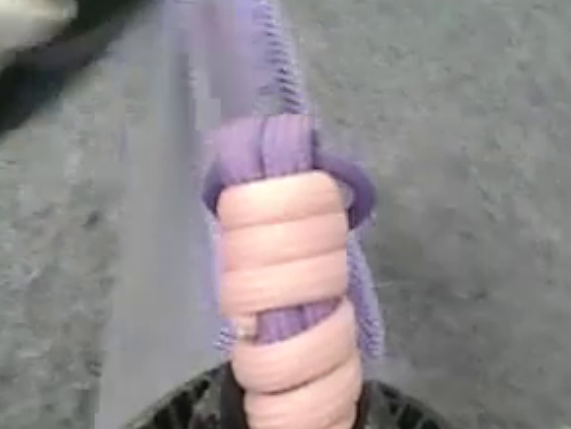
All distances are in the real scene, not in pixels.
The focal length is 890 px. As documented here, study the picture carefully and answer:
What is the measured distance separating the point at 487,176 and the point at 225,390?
1.054 feet

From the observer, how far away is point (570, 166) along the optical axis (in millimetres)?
434

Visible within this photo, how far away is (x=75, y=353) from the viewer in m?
0.36

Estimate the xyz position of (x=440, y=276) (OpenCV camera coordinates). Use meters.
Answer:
(0.070, 0.028, 0.398)

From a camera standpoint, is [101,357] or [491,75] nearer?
[101,357]

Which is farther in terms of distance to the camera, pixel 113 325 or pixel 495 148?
pixel 495 148

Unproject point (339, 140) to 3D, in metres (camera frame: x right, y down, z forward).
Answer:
(0.026, -0.035, 0.418)

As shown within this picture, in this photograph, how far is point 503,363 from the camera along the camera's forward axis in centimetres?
38.5

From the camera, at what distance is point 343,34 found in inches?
17.45

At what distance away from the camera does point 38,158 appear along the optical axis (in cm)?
39.0

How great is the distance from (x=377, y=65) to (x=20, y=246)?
0.614 ft

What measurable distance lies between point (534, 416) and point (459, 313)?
0.06 meters

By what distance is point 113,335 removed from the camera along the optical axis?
0.36 metres

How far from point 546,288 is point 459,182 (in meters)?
0.07

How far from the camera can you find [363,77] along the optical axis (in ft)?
1.43

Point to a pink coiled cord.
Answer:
(290, 304)

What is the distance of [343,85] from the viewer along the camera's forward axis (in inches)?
16.97

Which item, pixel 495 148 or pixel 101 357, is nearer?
pixel 101 357
